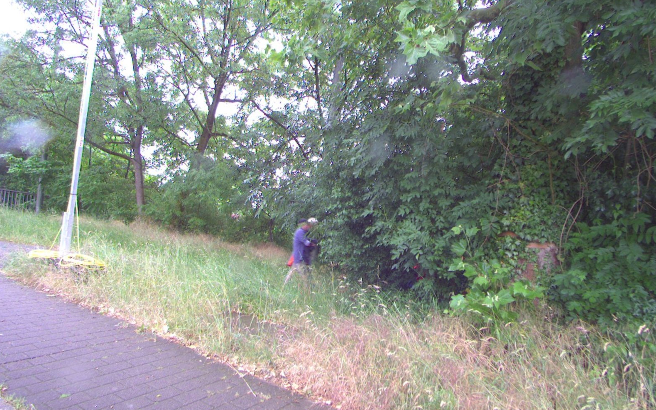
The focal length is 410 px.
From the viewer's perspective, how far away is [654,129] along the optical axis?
2.94 meters

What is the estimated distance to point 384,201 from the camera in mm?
4810

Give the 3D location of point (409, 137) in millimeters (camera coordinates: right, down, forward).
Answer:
(840, -660, 4257)

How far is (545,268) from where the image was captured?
160 inches

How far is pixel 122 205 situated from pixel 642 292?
53.7 ft

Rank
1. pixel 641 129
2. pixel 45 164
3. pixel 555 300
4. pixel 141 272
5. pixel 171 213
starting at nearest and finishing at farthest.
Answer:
pixel 641 129, pixel 555 300, pixel 141 272, pixel 171 213, pixel 45 164

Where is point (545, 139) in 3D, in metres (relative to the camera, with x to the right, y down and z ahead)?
(2.23, -0.64, 4.23)

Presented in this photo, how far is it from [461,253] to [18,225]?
12.6 m

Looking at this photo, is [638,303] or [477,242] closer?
[638,303]

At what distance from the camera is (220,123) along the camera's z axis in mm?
17388

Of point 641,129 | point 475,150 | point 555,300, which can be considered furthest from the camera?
point 475,150

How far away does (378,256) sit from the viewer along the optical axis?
5.87 metres

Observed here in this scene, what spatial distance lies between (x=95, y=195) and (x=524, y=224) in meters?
19.2

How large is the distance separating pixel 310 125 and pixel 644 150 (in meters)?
3.49

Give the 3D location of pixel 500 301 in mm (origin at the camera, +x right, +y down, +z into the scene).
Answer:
(1431, 769, 3350)

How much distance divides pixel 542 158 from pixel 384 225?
1.77 m

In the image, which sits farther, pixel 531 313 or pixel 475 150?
pixel 475 150

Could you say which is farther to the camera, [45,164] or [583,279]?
[45,164]

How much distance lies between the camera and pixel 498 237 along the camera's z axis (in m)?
4.27

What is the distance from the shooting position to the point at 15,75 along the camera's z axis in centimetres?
1391

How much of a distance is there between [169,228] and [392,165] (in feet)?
39.3

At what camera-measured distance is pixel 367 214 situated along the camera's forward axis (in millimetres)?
4853

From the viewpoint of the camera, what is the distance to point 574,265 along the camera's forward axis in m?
4.06
